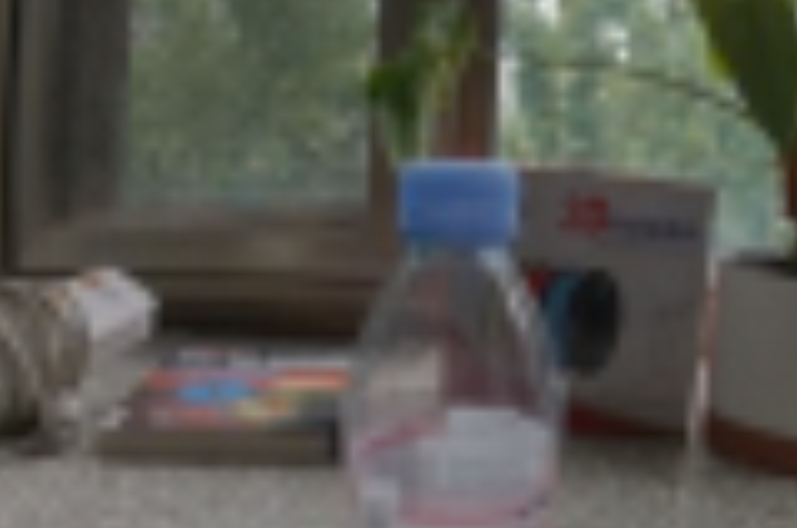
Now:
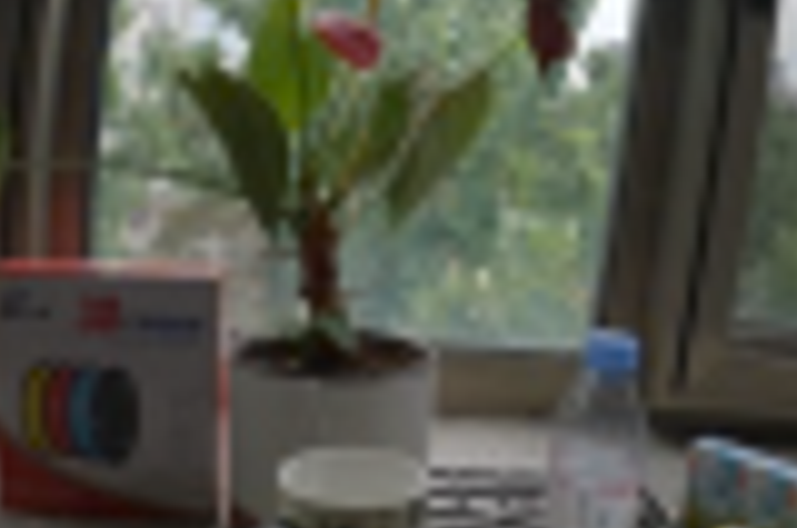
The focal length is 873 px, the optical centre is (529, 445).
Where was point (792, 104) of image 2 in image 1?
out of view
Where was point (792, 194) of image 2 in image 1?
out of view
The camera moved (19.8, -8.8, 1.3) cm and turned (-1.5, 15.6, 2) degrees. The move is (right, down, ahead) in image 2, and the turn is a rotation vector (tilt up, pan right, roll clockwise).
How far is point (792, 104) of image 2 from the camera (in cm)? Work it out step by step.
Same point in image 1: out of view, so can't triangulate
Depth: about 103.1 cm
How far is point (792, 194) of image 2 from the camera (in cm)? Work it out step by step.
Same point in image 1: out of view, so can't triangulate
Depth: about 107.9 cm
